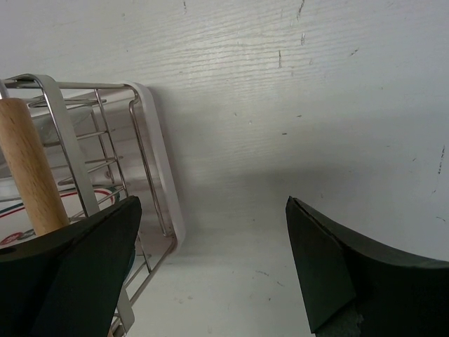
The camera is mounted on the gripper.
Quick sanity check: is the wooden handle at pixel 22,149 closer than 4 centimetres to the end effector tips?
No.
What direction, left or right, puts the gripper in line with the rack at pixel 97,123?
Left.
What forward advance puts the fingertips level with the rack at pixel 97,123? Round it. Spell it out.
Fourteen centimetres.
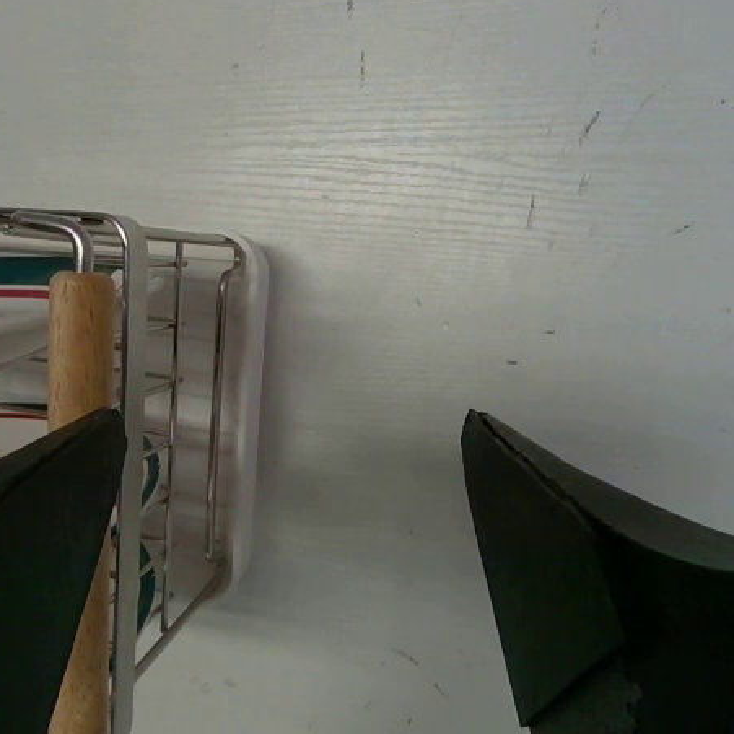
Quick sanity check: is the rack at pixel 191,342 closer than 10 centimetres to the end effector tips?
No.
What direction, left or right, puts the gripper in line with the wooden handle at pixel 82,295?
Left.
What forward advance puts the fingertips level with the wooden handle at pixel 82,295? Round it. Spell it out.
Two centimetres.
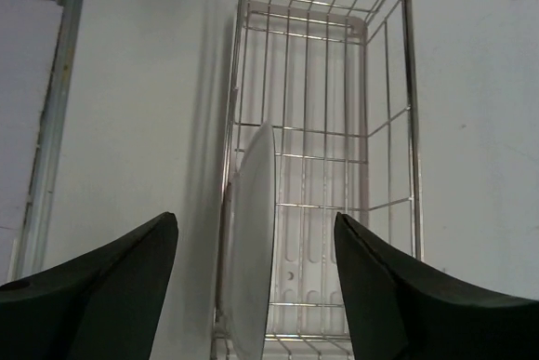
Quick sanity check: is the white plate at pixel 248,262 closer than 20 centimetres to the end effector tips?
Yes.
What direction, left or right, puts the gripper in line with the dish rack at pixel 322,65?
Right.
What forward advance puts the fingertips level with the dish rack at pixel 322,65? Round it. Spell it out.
Thirty-five centimetres.
